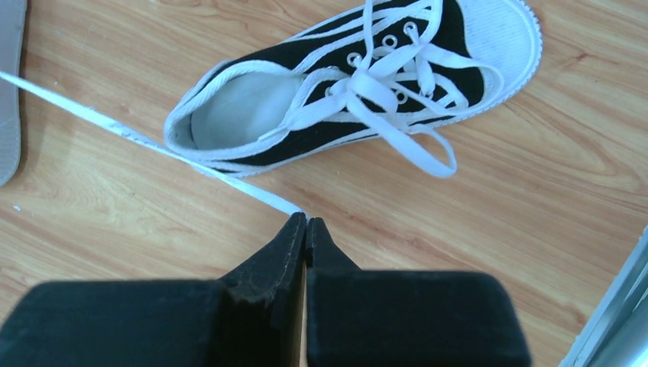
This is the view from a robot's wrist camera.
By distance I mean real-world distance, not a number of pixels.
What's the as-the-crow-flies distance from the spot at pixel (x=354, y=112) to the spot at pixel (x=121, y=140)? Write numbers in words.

Twenty-one centimetres

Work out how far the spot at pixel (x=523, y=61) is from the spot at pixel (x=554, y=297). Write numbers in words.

Eighteen centimetres

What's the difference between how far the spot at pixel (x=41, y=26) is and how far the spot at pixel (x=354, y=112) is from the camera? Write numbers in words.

Ten centimetres

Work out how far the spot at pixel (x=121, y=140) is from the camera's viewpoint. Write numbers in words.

Twenty-seven centimetres

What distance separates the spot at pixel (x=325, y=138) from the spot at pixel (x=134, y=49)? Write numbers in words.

Nineteen centimetres

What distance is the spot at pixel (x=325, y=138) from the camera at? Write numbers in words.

Nineteen centimetres

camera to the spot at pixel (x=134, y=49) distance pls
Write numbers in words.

Twenty-six centimetres

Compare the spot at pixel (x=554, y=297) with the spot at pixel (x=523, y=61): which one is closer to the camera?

The spot at pixel (x=523, y=61)

